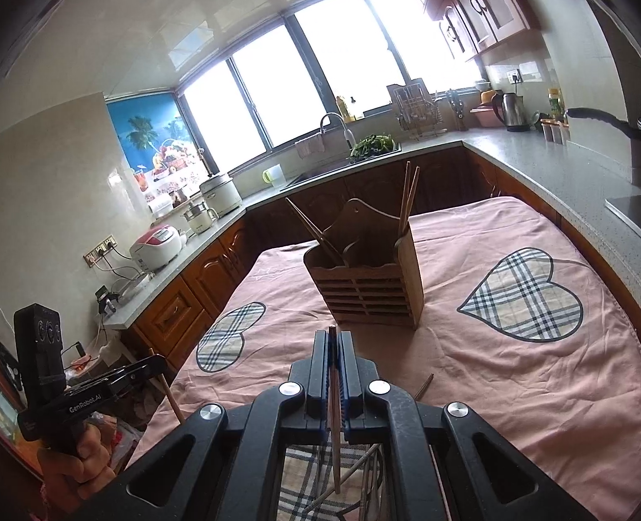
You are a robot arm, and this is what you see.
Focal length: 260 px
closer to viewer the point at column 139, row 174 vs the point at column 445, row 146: point at column 445, row 146
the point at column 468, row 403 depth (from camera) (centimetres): 21.3
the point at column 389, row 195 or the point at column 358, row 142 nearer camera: point at column 389, row 195
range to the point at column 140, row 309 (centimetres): 90.1
